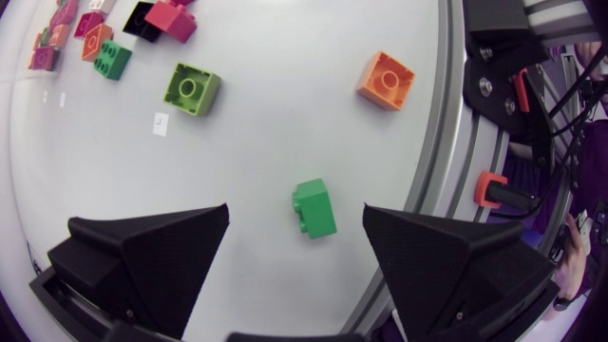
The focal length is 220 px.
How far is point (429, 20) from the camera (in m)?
0.142
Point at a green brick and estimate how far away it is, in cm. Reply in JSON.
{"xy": [311, 198], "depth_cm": 13.2}
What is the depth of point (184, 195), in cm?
16.4
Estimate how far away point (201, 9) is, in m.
0.140
